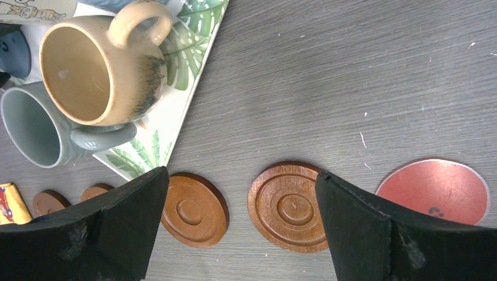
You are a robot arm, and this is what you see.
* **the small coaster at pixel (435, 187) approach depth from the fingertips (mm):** 33
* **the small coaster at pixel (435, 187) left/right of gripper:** right
